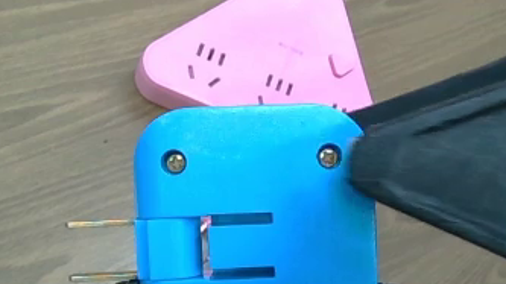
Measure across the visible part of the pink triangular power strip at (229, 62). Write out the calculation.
Physical span ≈ 13.0 cm
Edge pixels: (139, 89), (350, 27)
Span in pixels = √((350 − 139)² + (89 − 27)²) = 220 px
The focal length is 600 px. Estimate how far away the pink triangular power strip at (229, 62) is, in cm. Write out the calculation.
Depth = focal length × physical span ÷ span in pixels = 600 × 13.0 ÷ 220 = 35.5 cm
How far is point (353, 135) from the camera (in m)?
0.135
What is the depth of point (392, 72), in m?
0.420
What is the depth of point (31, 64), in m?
0.321
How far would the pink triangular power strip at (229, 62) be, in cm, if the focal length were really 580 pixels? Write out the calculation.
Depth = focal length × physical span ÷ span in pixels = 580 × 13.0 ÷ 220 = 34.3 cm
